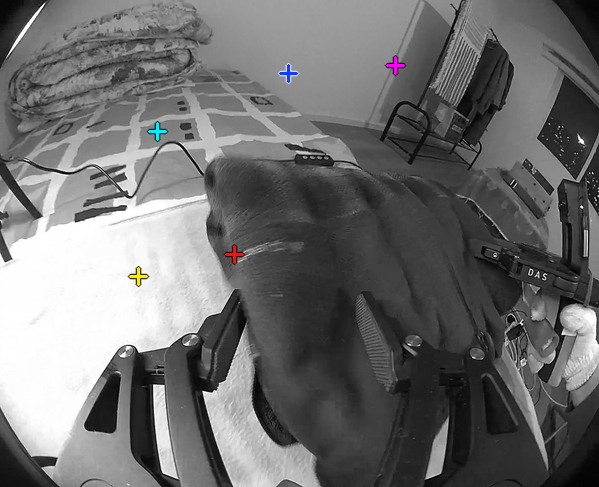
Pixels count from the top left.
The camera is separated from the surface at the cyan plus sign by 34 cm.
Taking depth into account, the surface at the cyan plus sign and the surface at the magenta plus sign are 189 cm apart.
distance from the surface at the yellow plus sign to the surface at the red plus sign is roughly 12 cm
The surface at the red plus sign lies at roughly 12 cm from the camera.
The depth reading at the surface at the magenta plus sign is 135 cm.
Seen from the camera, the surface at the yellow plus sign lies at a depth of 17 cm.
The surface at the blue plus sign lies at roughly 114 cm from the camera.
